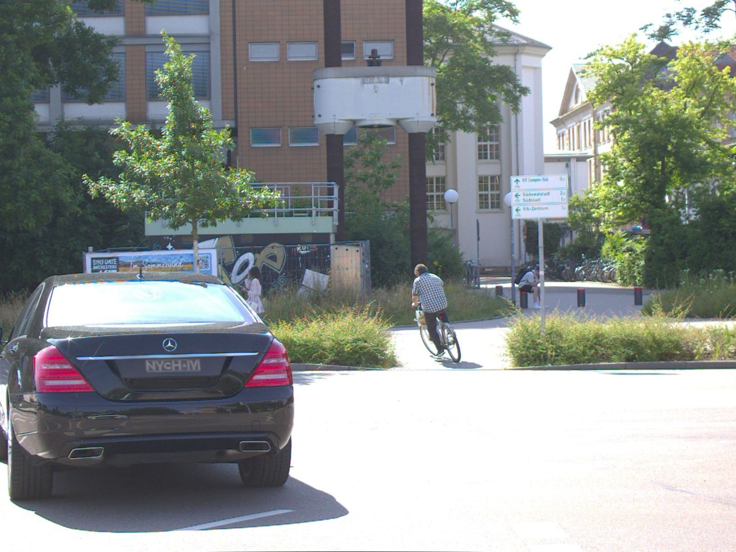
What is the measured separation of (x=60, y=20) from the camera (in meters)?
41.8

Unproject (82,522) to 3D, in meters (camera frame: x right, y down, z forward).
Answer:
(-1.74, 1.49, 9.56)

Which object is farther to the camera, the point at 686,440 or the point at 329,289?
the point at 329,289

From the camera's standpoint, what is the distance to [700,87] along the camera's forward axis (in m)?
66.9

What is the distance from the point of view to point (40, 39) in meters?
41.6

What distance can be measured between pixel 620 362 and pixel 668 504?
59.4 feet

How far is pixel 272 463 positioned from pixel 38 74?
33.6 metres

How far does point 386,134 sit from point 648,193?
1547cm

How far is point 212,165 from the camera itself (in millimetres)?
29711

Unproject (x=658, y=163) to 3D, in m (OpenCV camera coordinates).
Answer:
(12.13, -4.67, 66.20)

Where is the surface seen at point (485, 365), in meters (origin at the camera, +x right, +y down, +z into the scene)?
(2.09, 1.57, 28.07)

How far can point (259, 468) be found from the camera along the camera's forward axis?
9.83 meters

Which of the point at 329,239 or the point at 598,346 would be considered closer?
the point at 598,346

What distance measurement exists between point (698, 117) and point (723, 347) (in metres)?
36.9

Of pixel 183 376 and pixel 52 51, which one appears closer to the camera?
pixel 183 376

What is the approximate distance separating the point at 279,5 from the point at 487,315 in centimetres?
3096

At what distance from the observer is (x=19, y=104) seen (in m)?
40.0

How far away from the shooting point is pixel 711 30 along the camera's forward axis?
5803 cm

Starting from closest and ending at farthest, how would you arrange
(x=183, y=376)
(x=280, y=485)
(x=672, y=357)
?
(x=183, y=376)
(x=280, y=485)
(x=672, y=357)

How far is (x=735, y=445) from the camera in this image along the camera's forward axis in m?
13.6

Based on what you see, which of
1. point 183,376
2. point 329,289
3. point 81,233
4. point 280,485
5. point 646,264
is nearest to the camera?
point 183,376

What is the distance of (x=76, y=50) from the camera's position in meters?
46.3

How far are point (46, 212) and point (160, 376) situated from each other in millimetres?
32459
